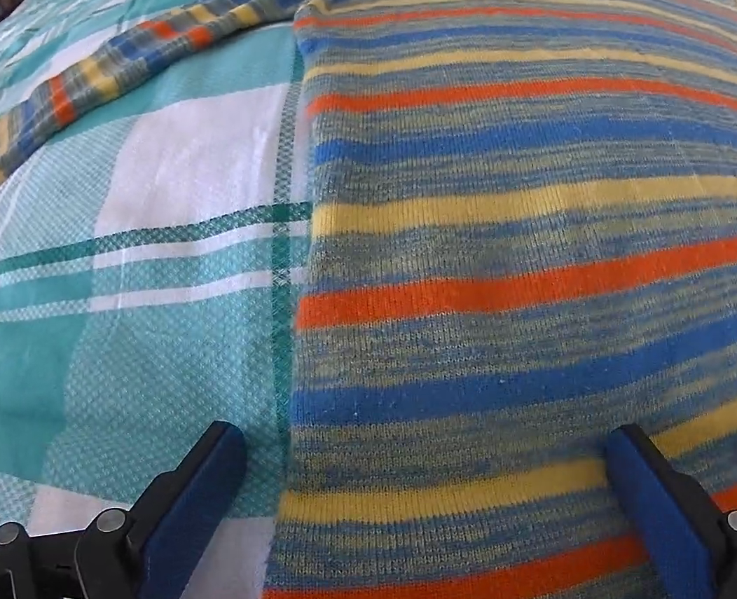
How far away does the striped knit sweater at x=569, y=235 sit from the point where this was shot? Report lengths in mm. 111 mm
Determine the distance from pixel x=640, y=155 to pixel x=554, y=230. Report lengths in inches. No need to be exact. 2 in
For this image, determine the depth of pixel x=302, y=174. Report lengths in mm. 139 mm
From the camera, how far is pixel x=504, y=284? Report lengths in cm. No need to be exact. 11 cm
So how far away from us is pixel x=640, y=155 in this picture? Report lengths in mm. 122 mm
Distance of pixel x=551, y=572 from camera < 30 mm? nope
